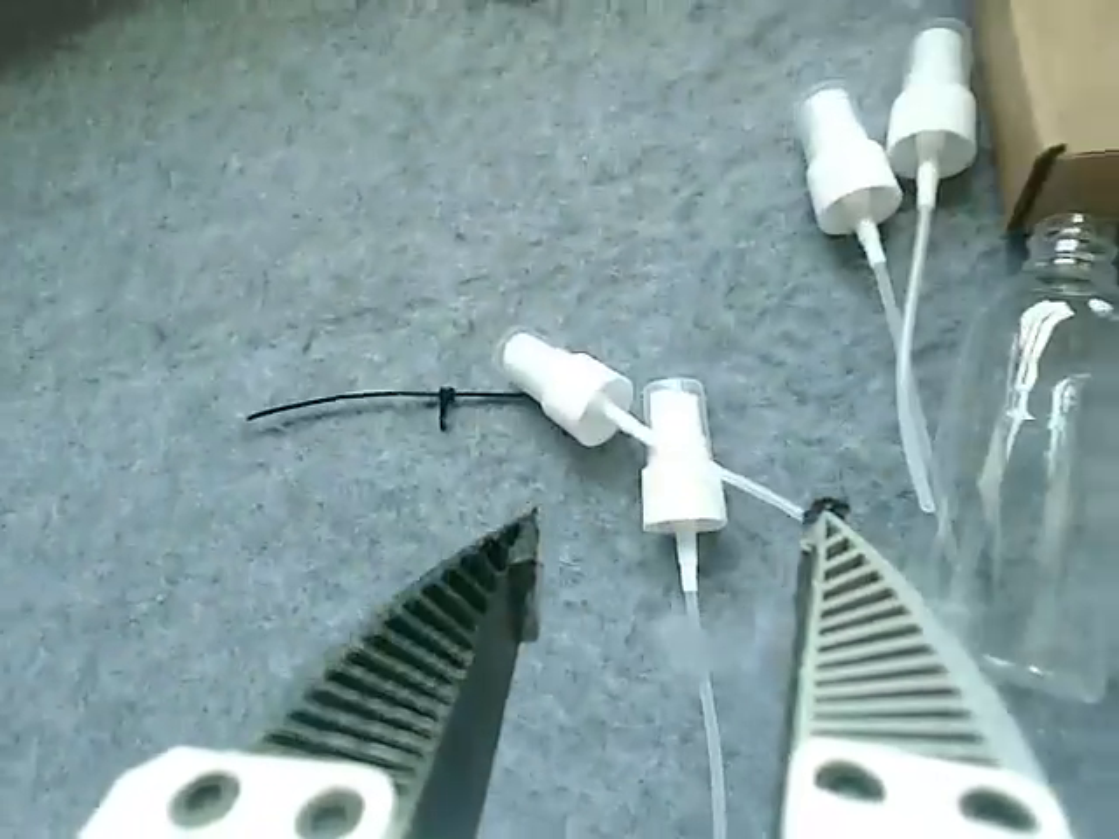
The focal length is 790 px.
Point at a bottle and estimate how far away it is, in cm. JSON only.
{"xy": [1023, 567], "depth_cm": 20.0}
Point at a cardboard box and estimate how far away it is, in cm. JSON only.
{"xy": [1046, 53], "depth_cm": 19.0}
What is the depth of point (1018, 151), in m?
0.201
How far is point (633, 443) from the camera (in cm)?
23.9
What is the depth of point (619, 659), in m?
0.226
